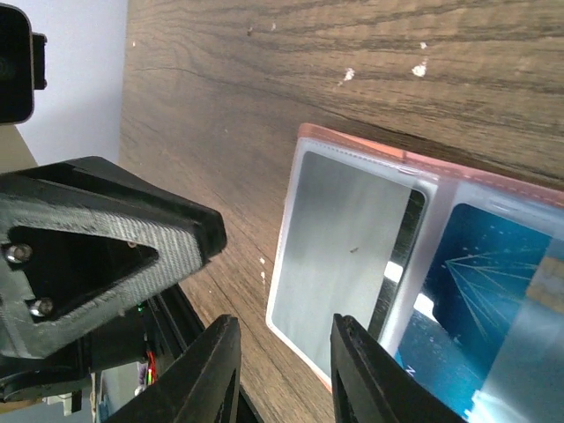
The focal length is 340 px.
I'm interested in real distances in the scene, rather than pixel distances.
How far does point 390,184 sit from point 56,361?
0.33 m

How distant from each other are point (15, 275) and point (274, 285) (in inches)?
4.20

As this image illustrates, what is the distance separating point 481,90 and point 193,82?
23.1cm

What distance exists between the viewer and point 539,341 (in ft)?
0.26

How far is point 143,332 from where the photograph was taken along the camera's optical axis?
1.160ft

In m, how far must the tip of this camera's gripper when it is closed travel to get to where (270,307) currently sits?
0.09

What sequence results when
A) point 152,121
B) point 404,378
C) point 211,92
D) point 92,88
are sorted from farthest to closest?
point 92,88 > point 152,121 > point 211,92 > point 404,378

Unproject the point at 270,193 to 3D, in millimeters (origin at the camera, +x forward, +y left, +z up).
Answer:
(191, 6, 10)

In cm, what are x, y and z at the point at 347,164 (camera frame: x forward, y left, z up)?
(12.8, -2.5, 1.7)

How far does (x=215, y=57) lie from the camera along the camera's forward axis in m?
0.24

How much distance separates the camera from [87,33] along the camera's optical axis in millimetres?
495

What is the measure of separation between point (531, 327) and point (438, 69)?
0.261 ft

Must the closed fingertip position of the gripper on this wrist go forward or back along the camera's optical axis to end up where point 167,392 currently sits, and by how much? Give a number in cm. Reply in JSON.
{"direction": "back", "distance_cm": 3.9}

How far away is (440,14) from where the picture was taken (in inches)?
4.28

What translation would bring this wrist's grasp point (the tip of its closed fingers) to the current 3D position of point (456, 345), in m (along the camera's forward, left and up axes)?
(0.000, -0.048, -0.003)

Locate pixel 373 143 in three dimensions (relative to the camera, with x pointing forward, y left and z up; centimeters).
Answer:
(12.3, -3.3, 2.4)

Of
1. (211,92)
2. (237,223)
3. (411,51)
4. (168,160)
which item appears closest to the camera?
(411,51)

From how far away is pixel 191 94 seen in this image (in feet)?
0.92

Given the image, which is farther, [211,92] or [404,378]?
[211,92]

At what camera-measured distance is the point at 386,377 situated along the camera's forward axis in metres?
0.06

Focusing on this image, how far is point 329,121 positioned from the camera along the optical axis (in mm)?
152

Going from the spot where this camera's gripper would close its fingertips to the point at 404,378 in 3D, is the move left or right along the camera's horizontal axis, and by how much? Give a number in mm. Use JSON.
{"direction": "right", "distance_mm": 21}

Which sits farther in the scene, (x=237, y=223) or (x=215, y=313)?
(x=215, y=313)

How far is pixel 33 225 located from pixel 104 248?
0.04 meters

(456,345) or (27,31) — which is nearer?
(456,345)

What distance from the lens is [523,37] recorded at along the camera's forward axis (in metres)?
0.09

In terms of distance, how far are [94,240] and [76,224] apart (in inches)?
1.35
